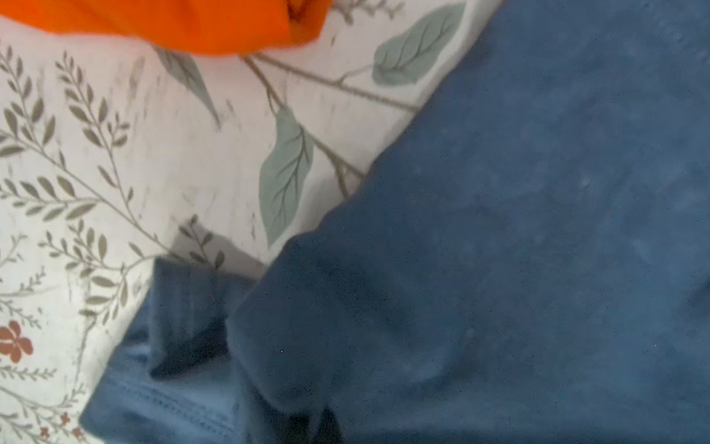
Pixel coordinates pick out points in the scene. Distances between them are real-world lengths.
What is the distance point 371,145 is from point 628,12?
75 millimetres

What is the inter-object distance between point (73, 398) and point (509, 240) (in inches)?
6.09

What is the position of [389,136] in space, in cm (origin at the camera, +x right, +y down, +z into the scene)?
(1.0, -2.4, 11.8)

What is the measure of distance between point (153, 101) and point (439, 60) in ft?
0.294

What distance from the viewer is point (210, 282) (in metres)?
0.121

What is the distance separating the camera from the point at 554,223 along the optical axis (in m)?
0.117

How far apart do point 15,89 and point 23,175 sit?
2.8 cm

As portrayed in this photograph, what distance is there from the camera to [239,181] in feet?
0.394

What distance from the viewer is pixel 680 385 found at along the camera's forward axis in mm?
119

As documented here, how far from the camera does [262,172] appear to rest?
0.120 metres

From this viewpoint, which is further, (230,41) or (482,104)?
(482,104)

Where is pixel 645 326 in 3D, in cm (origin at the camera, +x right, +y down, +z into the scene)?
(7.8, 2.6, 11.8)

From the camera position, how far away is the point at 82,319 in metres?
0.126

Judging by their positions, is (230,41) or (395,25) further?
(395,25)

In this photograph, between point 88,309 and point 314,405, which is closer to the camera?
point 314,405

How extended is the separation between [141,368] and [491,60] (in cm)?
14.1

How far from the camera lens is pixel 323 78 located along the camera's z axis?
117 millimetres

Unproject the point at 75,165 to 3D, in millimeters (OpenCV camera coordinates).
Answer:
(-95, -18, 120)

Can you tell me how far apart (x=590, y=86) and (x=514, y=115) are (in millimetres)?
20

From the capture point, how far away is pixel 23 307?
126 millimetres

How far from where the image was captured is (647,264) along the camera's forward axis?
0.116 m
